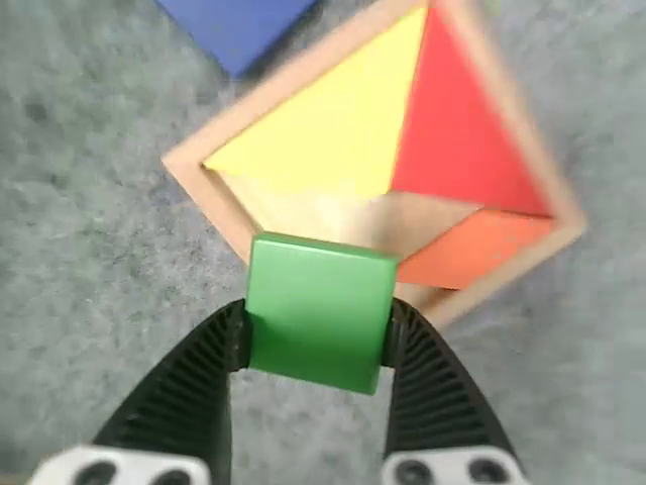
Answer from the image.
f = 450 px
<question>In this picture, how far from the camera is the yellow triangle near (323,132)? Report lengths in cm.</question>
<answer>Its depth is about 17.4cm.</answer>
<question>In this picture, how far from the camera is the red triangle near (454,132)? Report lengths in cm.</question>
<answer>Its depth is about 17.9cm.</answer>
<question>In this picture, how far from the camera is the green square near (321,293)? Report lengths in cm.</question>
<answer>Its depth is about 11.5cm.</answer>
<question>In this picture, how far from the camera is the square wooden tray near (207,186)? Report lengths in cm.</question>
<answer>Its depth is about 17.4cm.</answer>
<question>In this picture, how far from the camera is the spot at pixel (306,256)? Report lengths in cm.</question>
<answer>Its depth is about 11.4cm.</answer>
